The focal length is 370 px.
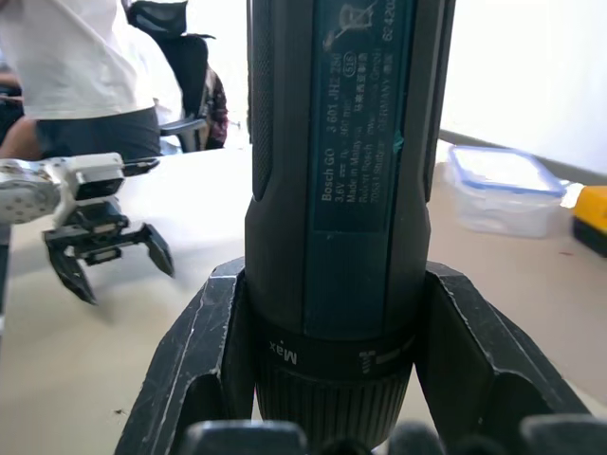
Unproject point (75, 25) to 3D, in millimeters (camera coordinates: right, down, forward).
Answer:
(-554, -479, 895)

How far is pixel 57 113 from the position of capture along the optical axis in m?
0.91

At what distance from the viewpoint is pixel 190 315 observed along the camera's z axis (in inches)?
2.64

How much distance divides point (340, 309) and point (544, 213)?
0.55 metres

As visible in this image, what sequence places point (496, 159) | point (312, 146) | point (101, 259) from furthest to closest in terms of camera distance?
point (496, 159), point (101, 259), point (312, 146)

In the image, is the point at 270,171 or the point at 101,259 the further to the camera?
the point at 101,259

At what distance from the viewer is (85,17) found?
0.90m

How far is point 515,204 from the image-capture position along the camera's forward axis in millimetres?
512

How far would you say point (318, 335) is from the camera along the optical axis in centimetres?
6.8

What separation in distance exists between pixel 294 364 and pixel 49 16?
113.0 cm

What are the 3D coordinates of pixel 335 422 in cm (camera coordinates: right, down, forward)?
(0.6, 4.1, 7.6)

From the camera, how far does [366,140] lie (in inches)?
2.34

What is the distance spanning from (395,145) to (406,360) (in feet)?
0.15

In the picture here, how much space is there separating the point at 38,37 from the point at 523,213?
1.09 metres

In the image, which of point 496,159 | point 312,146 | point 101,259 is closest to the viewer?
point 312,146

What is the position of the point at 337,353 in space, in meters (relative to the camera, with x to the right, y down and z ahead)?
(0.006, 0.024, 0.069)

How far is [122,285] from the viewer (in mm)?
378

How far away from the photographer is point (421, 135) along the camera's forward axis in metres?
0.06

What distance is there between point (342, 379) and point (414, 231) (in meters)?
0.03

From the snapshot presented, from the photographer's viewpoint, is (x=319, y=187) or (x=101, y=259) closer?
(x=319, y=187)

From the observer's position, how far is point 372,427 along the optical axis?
0.08 m
